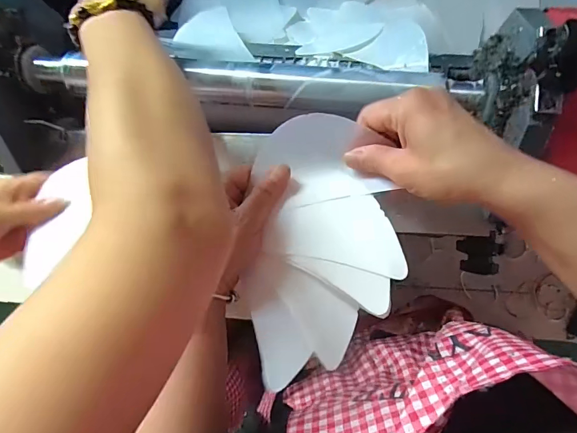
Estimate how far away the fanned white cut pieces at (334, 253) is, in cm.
31.9
